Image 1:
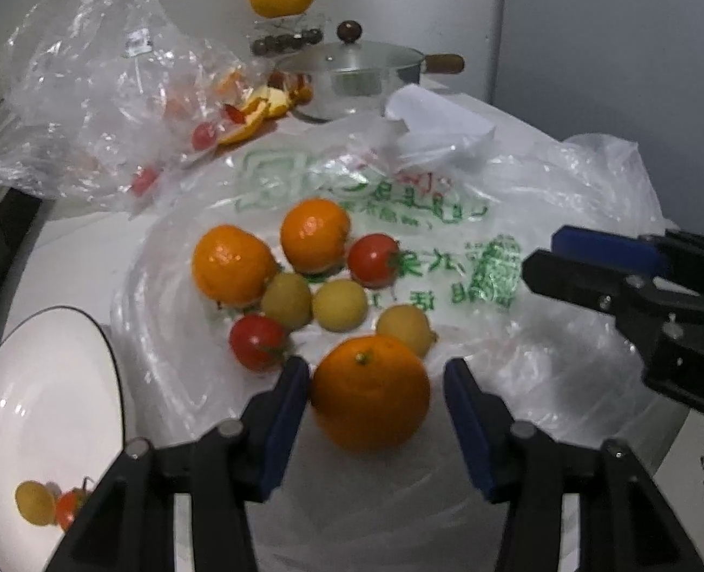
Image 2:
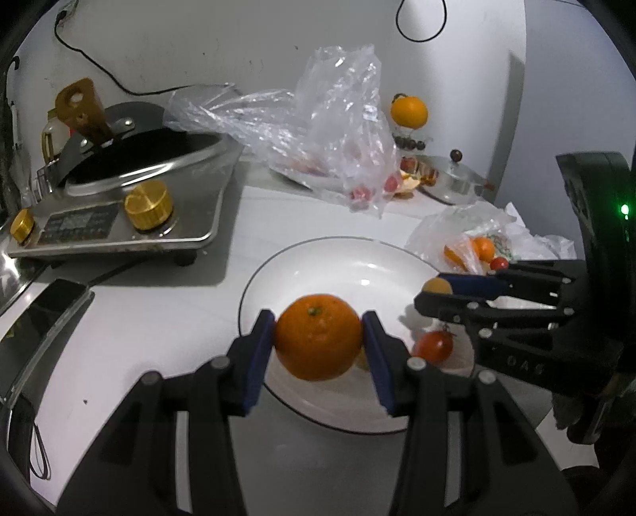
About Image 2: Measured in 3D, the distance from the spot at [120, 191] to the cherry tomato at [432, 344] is 306 mm.
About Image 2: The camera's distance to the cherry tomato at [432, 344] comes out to 142 mm.
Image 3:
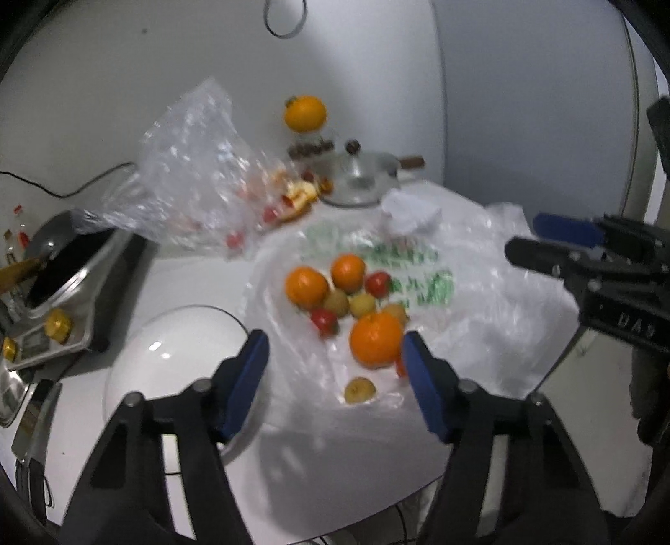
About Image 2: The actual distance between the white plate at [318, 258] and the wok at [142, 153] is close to 258 mm.
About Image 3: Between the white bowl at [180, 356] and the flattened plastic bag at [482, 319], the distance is 302 mm.
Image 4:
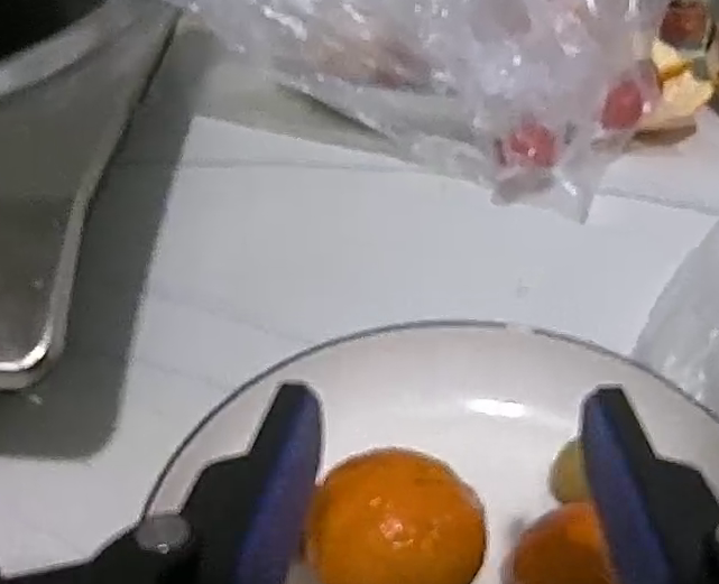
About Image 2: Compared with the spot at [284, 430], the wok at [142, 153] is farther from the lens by 112 mm.
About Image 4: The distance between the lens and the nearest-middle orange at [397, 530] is 147 mm.
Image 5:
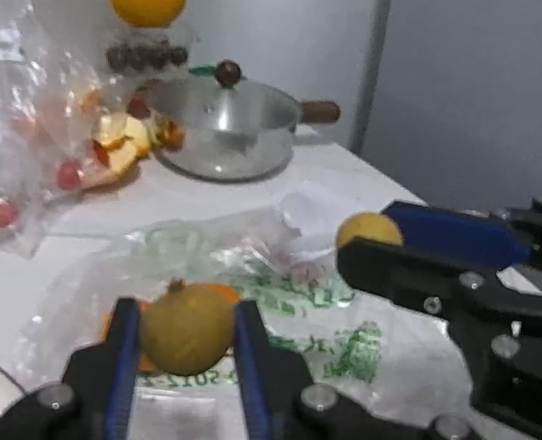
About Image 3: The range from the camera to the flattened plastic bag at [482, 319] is 210 mm.
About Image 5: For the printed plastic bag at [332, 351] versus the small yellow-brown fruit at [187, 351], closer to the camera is the small yellow-brown fruit.
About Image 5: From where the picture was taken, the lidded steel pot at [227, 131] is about 409 mm away.
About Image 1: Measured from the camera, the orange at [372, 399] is 100 mm away.
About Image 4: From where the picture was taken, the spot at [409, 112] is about 347 mm away.
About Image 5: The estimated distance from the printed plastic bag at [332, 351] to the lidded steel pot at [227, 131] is 229 mm.
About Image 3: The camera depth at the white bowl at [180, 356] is 221 mm.
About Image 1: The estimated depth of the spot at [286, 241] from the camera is 165 mm.
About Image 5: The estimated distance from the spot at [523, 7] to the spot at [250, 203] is 427 mm.
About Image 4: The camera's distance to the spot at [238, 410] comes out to 195 mm.
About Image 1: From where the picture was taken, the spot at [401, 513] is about 103 mm away.
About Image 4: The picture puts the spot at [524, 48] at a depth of 315 mm.
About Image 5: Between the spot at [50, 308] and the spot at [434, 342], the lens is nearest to the spot at [50, 308].
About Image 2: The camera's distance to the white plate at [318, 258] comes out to 220 mm.
